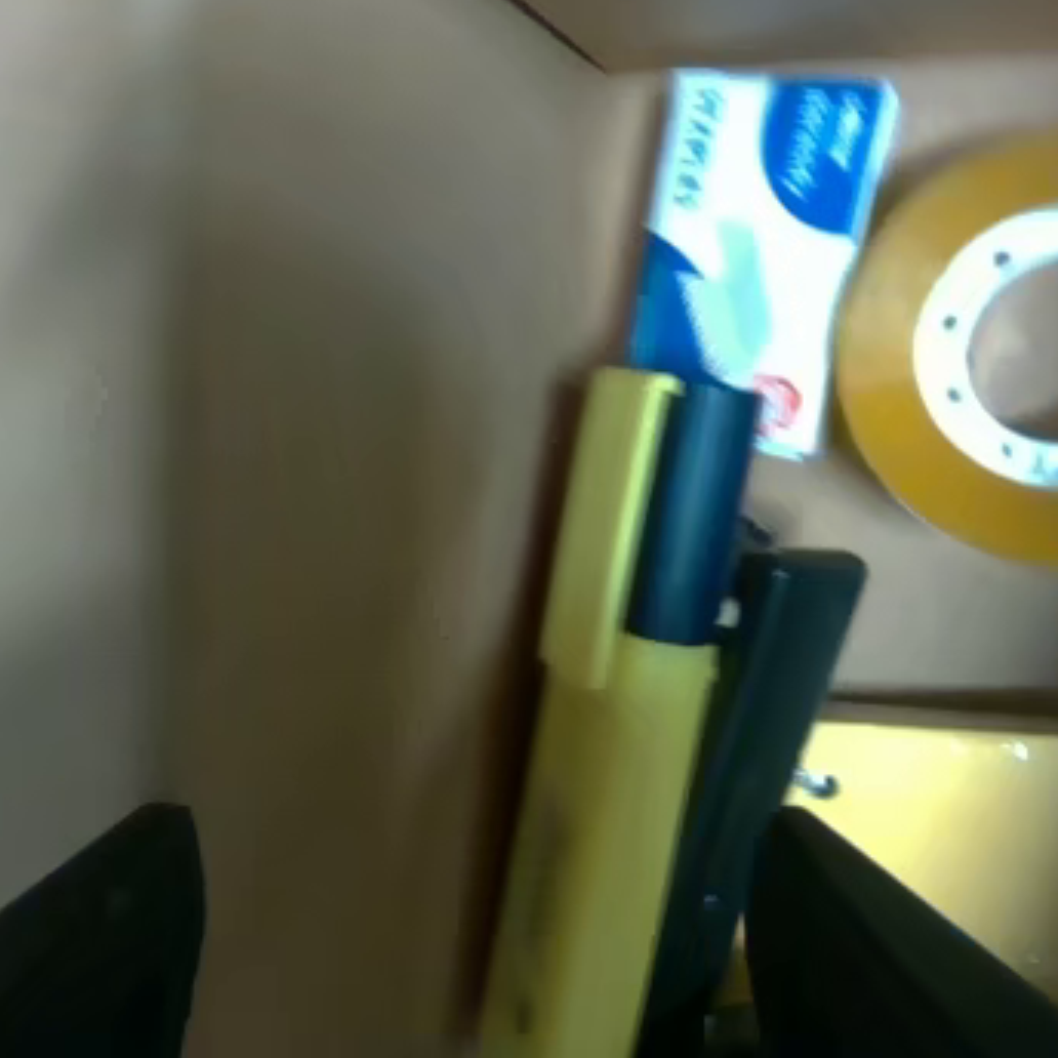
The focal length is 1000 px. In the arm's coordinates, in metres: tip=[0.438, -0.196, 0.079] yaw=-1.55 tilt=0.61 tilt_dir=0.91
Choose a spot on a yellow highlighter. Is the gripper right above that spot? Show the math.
Yellow highlighter: at (638, 582)
Going straight down, the gripper lands at: (610, 738)
Error right in the picture ≈ 0.003 m
Error up in the picture ≈ 0.021 m
Picture right, in the arm's axes = (cos(yaw), sin(yaw)) = (cos(-1.55), sin(-1.55)) = (0.021, -1.000)
Picture up, in the arm's axes = (-sin(yaw), cos(yaw)) = (1.000, 0.021)
Move = error right × picture right + error up × picture up = 0.003 × (0.021, -1.000) + 0.021 × (1.000, 0.021) = (0.021, -0.003) m
New position = tip + move = (0.438, -0.196) + (0.021, -0.003) = (0.459, -0.199) m
Distance to move = √(0.021² + (-0.003)²) = 0.021 m
Lined up (within 0.02 m)? 0.021 ≥ 0.02, so no
